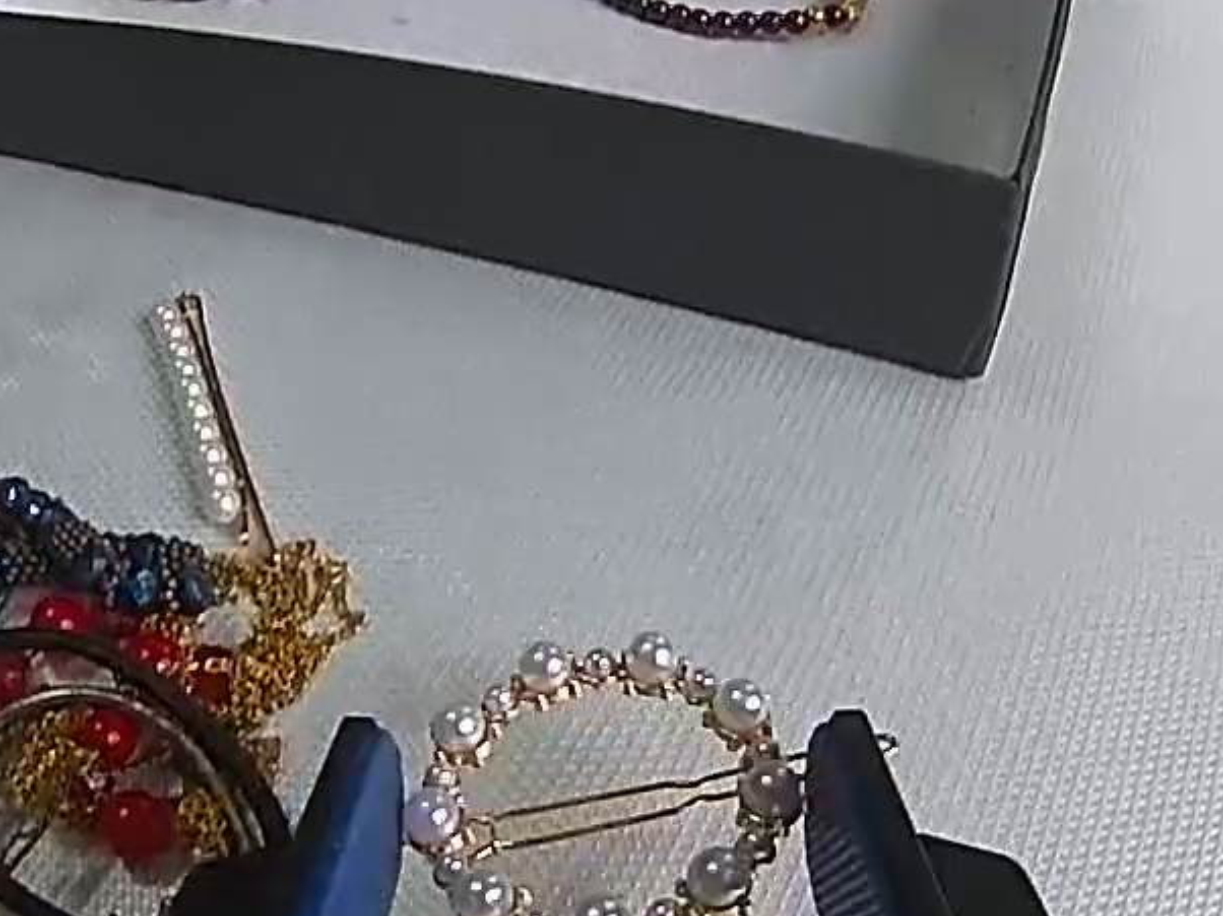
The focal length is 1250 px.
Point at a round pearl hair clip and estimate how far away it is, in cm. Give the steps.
Pixel: (456, 837)
Endpoints: (428, 862), (773, 724)
Size in the image = √((773 - 428)² + (862 - 724)²) = 372 px
True size ≈ 3.9 cm
Depth = focal length × true size / size in the image = 1250 × 3.9 / 372 = 13.1 cm
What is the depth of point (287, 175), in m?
0.24
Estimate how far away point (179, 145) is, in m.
0.24
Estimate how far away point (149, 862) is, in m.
0.15
